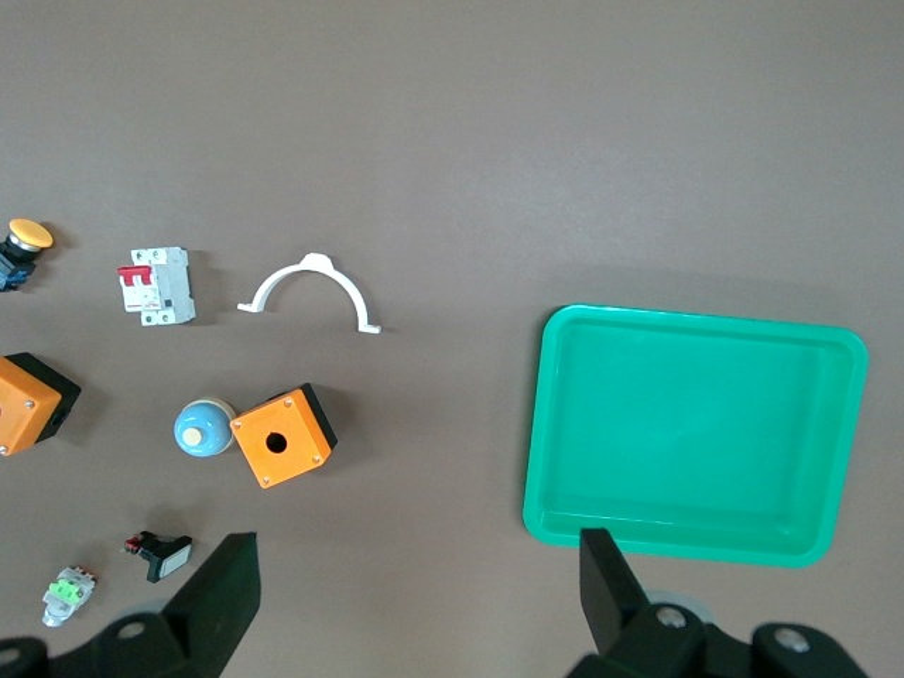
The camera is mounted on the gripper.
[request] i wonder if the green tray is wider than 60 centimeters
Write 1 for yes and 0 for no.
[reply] 0
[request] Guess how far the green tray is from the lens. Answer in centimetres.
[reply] Approximately 59.5 centimeters.
